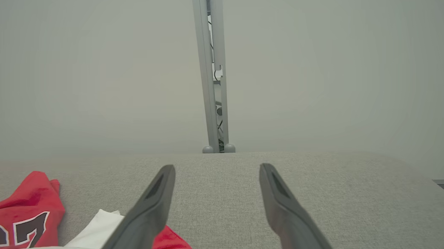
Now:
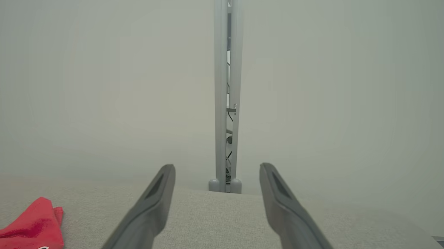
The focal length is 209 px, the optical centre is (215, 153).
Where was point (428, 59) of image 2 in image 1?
[412, 1]
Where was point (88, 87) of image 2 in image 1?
[66, 64]
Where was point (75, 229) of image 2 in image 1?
[74, 197]
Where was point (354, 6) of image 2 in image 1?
out of view
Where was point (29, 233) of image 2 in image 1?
[27, 202]
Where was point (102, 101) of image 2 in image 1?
[83, 78]
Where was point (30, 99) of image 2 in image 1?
[6, 84]
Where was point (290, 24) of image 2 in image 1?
out of view
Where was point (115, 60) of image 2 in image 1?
[90, 31]
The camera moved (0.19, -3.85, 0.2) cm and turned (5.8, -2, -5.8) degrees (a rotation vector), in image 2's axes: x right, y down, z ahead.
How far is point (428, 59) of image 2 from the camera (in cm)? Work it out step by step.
Same point in image 1: (412, 1)
Lens distortion: too large to triangulate
Estimated depth: about 50.1 cm
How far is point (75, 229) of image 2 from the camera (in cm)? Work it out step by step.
Same point in image 1: (74, 197)
Lens distortion: small
With the camera's turn undone = (74, 197) rotated by (-5.8, 2, 5.8) degrees = (77, 204)
Disparity in y = 204 - 229 = -25 px
Pixels from centre = 204 - 153 = 51 px
Depth = (focal length * move down - pixels from centre * move ahead) / disparity = (209 * (-3.85) - 51 * 0.2) / (-25) = (-804.65 - 10.2) / (-25) = -814.85 / (-25) = 32.6 cm
